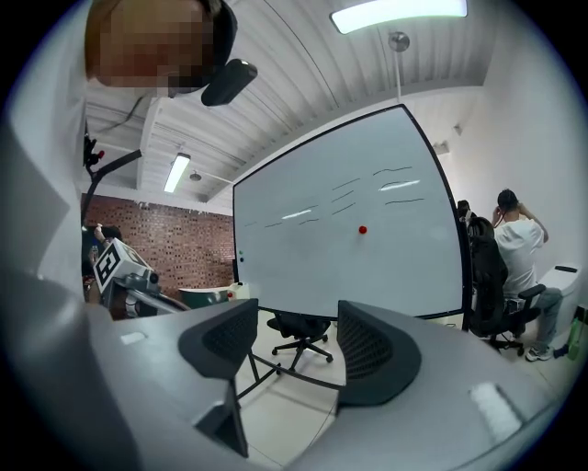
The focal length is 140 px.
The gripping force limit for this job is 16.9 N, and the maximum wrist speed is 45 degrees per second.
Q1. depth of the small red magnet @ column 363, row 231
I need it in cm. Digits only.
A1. 51.1

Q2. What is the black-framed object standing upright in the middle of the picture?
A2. It is a whiteboard.

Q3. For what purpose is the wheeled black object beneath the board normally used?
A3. Sitting on.

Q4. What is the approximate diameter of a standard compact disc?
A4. About 12 centimetres.

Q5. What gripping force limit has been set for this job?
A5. 16.9 N.

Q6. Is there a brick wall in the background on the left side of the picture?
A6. Yes, there is a brick wall in the background on the left.

